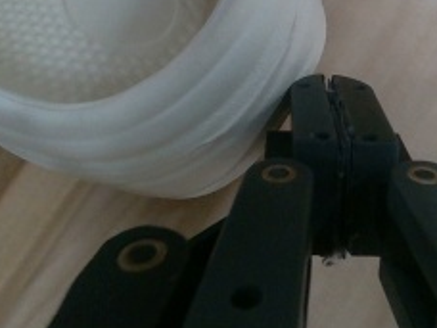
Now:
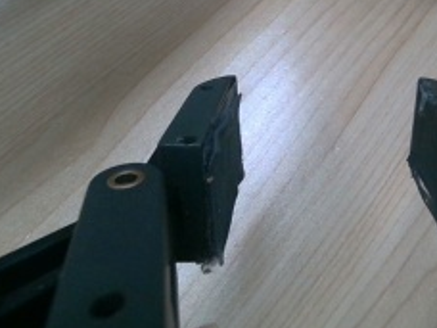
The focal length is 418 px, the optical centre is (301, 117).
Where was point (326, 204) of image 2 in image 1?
out of view
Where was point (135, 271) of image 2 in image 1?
on the gripper
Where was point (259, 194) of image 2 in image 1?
out of view
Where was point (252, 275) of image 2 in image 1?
out of view
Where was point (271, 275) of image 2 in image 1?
out of view
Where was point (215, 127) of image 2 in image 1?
on the gripper
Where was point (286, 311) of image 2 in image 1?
out of view
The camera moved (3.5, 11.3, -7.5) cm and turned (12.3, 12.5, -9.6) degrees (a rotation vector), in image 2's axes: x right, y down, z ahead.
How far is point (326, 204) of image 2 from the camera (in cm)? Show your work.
Match in image 1: out of view, so can't triangulate
Depth by eye ~ 14.6 cm
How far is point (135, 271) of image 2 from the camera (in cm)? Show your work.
Match in image 1: it moves with the camera, so can't triangulate
Depth by eye ~ 5.5 cm
